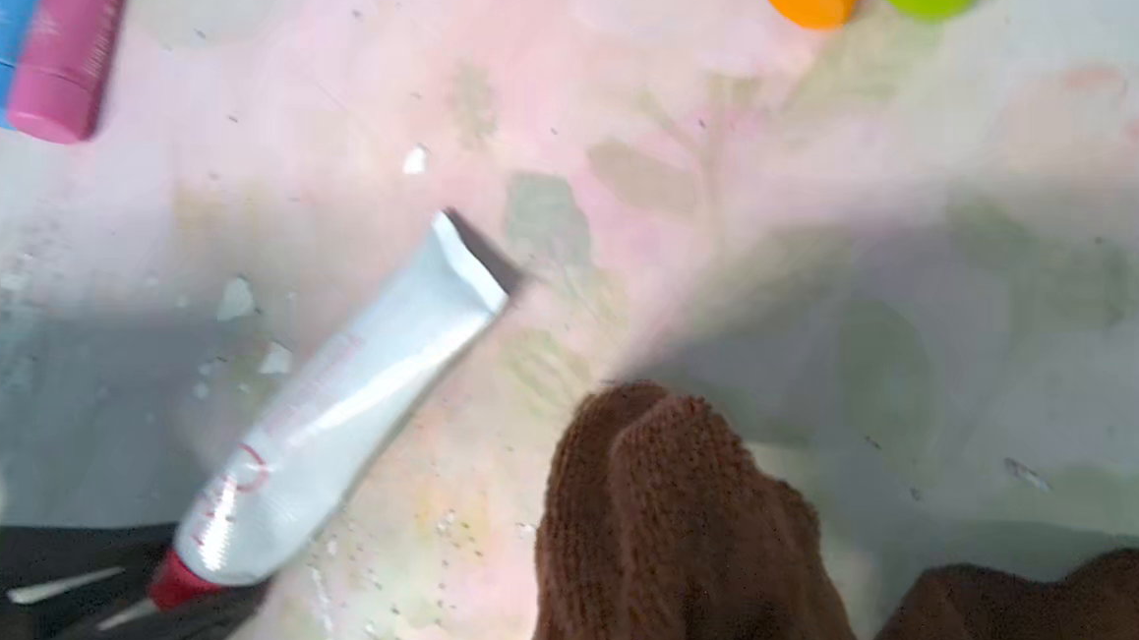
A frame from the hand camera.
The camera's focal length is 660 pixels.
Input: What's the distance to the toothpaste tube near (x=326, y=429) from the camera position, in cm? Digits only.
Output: 23.2
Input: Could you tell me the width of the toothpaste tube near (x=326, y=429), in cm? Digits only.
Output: 3.9
